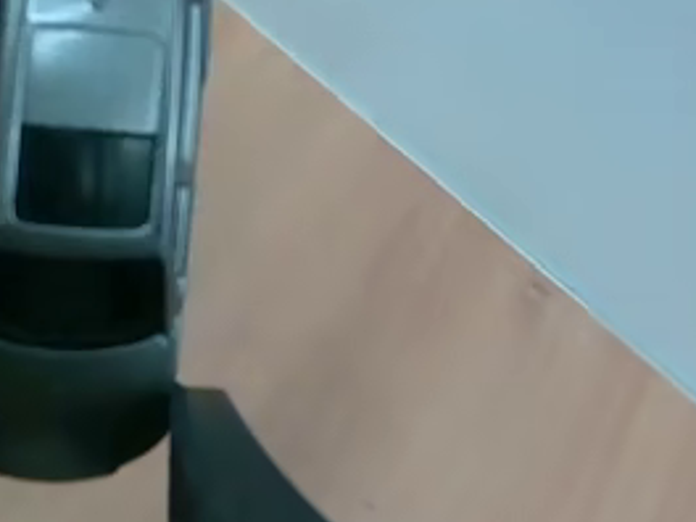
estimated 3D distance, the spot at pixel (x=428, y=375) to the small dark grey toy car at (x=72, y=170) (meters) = 0.24
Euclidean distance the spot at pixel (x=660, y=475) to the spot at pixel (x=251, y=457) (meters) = 0.28
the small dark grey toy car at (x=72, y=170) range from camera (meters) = 0.10
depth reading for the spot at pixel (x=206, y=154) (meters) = 0.32
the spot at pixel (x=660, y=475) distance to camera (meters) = 0.35
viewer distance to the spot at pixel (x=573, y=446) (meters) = 0.34
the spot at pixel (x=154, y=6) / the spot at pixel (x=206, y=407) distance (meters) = 0.04
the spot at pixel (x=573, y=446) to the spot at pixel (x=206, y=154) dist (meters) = 0.15
